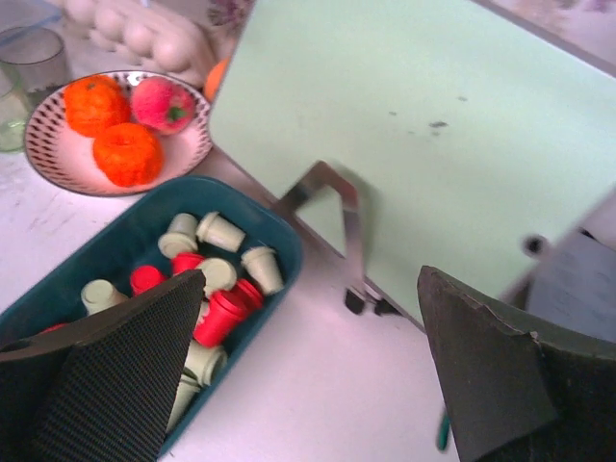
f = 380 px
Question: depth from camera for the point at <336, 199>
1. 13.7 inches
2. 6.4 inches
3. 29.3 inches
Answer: 1

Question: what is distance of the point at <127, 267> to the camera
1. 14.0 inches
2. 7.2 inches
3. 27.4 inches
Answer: 1

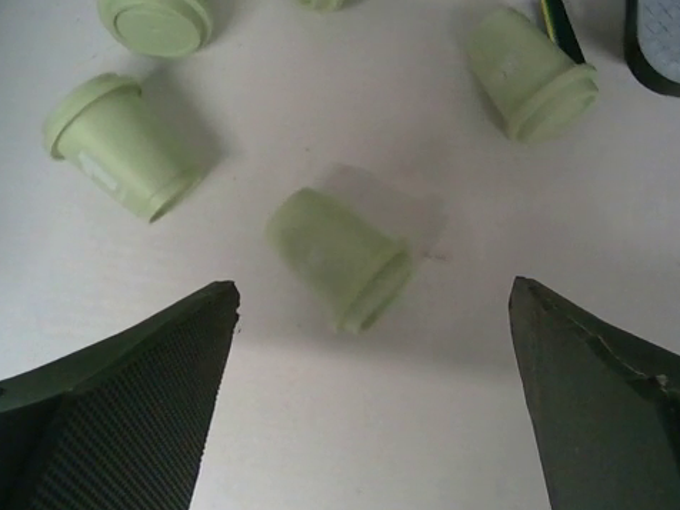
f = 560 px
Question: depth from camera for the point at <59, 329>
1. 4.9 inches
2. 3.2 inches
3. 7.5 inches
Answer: 3

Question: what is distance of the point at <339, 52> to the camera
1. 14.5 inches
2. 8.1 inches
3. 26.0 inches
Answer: 2

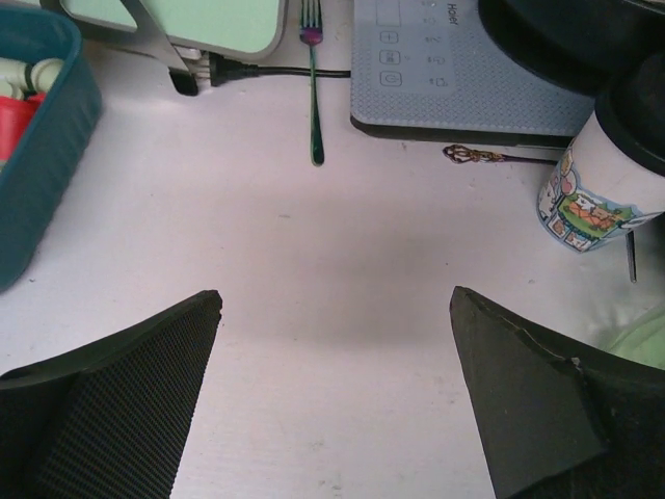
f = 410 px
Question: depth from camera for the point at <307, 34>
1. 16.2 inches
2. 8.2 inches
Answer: 1

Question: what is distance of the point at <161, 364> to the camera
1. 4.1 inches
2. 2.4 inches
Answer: 1

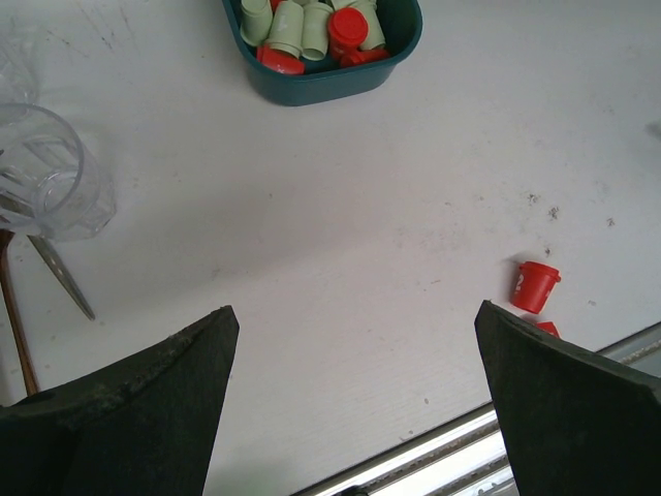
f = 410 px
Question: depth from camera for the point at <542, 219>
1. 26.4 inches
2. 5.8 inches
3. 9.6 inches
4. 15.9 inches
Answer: 4

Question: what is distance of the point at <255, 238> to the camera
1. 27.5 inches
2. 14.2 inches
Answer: 2

